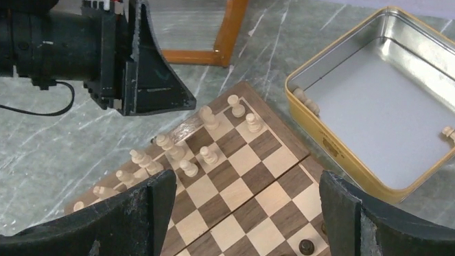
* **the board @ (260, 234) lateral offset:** 0.7 cm right
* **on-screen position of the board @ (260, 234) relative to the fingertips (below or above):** below
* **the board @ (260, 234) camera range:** 31.5 cm
